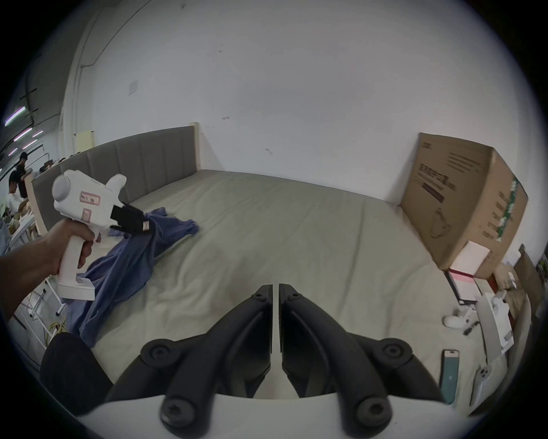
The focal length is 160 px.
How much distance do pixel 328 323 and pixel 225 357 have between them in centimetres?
4.6

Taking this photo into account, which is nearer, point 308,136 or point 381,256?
point 381,256

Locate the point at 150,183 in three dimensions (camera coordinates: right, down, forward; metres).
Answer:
(-0.734, -0.214, 0.769)

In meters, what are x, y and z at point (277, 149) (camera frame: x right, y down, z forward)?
(0.025, -0.440, 0.961)

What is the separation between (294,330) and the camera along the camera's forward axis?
0.073m

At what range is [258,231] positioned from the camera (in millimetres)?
523

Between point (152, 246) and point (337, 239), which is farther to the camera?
point (337, 239)

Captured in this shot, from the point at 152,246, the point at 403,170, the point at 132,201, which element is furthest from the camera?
the point at 403,170

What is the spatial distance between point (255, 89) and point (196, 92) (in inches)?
19.91

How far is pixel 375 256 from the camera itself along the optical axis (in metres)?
0.446

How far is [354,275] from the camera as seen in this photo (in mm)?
383

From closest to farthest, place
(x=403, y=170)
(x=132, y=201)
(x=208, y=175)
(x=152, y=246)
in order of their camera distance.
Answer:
1. (x=152, y=246)
2. (x=132, y=201)
3. (x=403, y=170)
4. (x=208, y=175)

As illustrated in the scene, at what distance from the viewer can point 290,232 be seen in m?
0.533

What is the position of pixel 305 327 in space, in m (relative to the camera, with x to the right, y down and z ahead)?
(0.015, 0.051, 0.065)

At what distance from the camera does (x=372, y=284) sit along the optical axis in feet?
1.165

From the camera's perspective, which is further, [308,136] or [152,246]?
[308,136]

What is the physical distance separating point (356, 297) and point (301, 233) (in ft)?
0.880

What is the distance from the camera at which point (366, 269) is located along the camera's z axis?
40.2cm

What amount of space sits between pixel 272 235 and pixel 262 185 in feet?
1.498

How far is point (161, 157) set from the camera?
2.613 ft

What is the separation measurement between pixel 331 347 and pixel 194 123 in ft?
4.531

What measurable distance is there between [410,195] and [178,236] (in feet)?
3.811

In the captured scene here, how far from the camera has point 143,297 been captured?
0.269 meters
